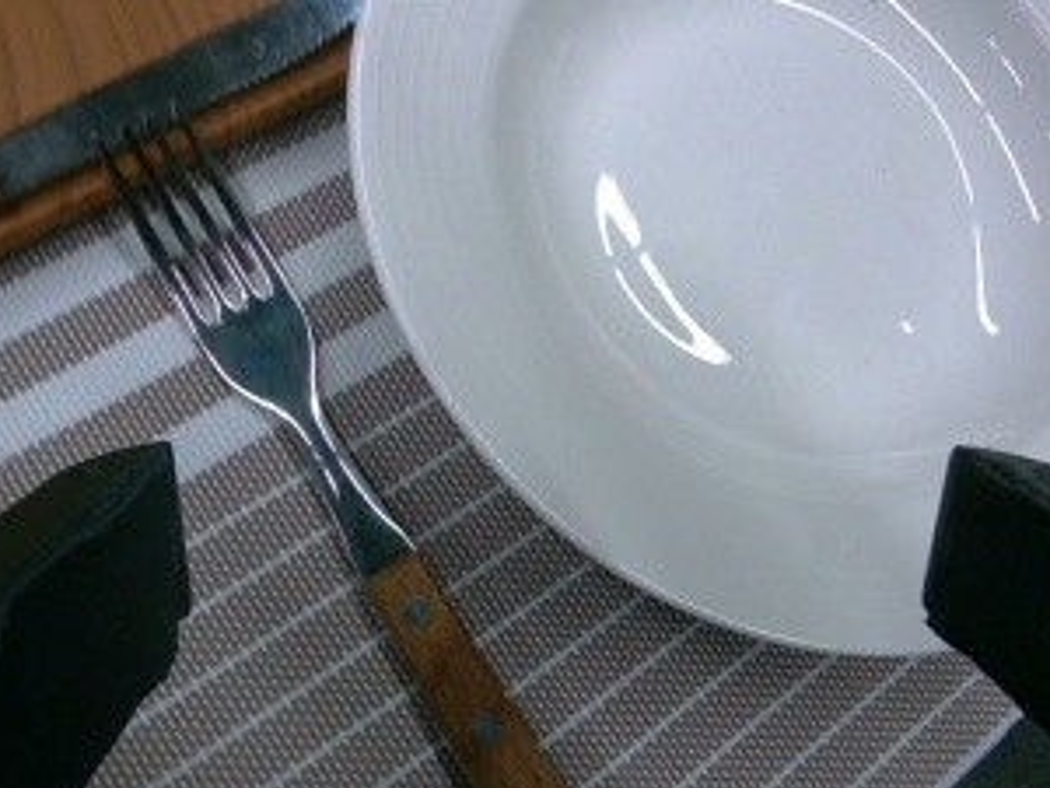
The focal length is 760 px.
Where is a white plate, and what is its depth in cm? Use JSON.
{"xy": [799, 243], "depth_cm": 18.9}
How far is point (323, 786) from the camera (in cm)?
15.5
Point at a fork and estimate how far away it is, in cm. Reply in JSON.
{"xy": [236, 302], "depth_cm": 16.8}
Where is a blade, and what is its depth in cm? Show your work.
Location: (243, 54)
Endpoints: (157, 59), (181, 110)
Apparent size = sqrt((181 - 157)^2 + (110 - 59)^2) = 56 px
True size: about 1.3 cm
Depth = focal length * true size / apparent size = 760 * 1.3 / 56 = 17.6 cm
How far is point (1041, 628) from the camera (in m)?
0.075
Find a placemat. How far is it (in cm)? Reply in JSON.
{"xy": [719, 733], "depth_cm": 17.0}
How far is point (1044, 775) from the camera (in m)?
0.184
